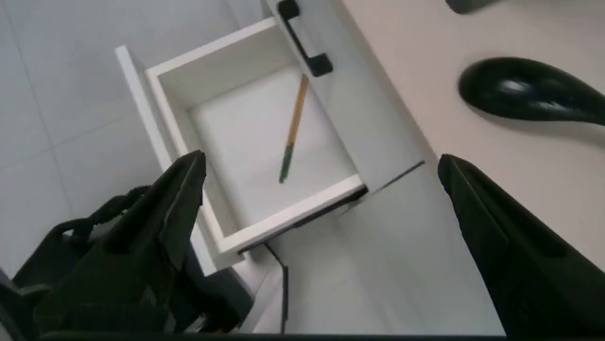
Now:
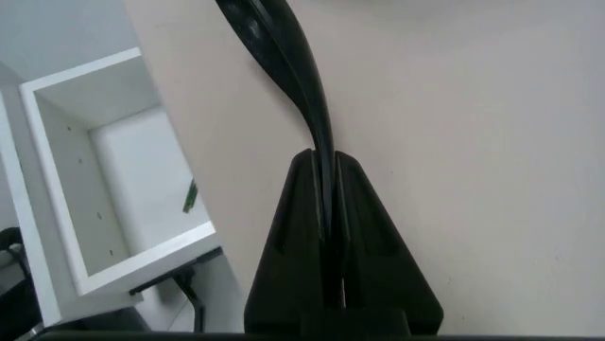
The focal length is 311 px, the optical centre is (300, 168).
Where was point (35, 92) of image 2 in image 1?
[158, 76]
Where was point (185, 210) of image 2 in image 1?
[281, 182]
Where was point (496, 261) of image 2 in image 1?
out of view
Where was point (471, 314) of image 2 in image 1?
out of view
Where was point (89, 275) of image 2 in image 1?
[224, 236]
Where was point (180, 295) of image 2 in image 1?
[267, 256]
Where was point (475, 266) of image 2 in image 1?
out of view
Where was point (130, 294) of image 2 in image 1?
[238, 254]
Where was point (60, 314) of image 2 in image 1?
[214, 266]
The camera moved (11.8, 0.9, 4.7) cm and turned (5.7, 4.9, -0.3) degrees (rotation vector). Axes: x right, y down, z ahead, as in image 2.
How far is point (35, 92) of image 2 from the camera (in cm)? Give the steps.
Same point in image 1: (158, 76)
Lens distortion: small
With the camera's turn undone = (158, 76) rotated by (-5.7, -4.9, 0.3) degrees = (129, 105)
Parallax in x = 129 - 35 = 94 px
Pixels from centre = 129 - 300 = -171 px
Depth = (focal length * move right - pixels from centre * move ahead) / parallax = (311 * 11.8 - (-171) * 4.7) / 94 = (3669.8 - (-803.7)) / 94 = 4473.5 / 94 = 47.6 cm
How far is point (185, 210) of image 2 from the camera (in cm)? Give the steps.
Same point in image 1: (281, 182)
Lens distortion: small
With the camera's turn undone = (281, 182) rotated by (-5.7, -4.9, 0.3) degrees = (254, 213)
Parallax in x = 254 - 185 = 69 px
Pixels from centre = 254 - 300 = -46 px
Depth = (focal length * move right - pixels from centre * move ahead) / parallax = (311 * 11.8 - (-46) * 4.7) / 69 = (3669.8 - (-216.2)) / 69 = 3886 / 69 = 56.3 cm
